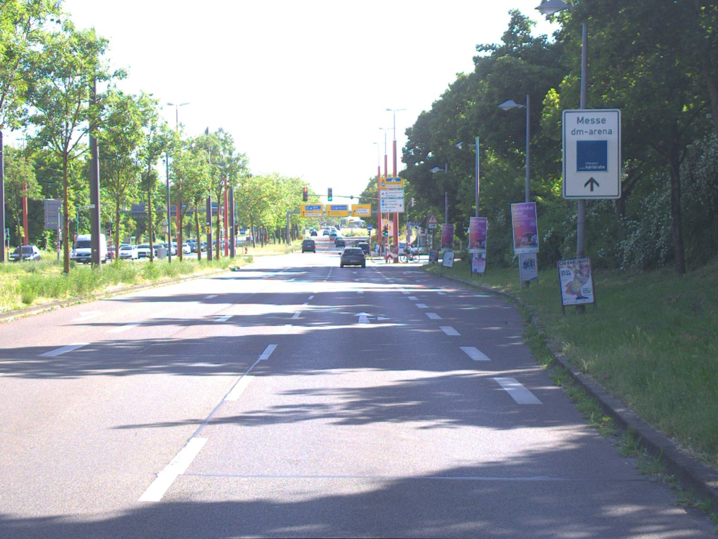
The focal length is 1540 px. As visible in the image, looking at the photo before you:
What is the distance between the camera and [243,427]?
12.9m

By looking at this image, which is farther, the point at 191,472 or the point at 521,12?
the point at 521,12

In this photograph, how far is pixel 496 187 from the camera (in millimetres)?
75258

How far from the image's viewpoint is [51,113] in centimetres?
4391

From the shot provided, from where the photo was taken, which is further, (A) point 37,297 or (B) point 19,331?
(A) point 37,297

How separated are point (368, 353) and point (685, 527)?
13213 mm

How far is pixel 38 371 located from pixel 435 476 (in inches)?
347

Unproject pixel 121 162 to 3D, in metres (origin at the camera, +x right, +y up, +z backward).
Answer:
(-8.44, 3.79, -54.50)

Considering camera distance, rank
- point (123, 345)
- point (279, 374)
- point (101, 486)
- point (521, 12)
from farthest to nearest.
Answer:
point (521, 12)
point (123, 345)
point (279, 374)
point (101, 486)

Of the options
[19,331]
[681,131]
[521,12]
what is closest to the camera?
[19,331]

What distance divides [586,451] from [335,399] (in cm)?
400

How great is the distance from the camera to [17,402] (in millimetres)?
14708

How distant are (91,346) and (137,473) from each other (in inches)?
501

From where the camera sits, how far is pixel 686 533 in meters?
8.34

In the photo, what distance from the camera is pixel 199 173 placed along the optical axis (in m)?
74.5

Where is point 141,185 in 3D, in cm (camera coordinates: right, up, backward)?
(-792, 303, -5579)

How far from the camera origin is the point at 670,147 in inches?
1563

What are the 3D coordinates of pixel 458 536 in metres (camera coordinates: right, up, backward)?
(0.53, -1.41, -8.19)

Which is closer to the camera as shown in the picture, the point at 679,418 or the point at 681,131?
the point at 679,418

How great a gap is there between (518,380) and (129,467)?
786cm

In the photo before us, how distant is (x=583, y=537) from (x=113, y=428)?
5477mm

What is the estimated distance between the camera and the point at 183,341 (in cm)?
2407

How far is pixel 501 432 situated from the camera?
12.8 metres
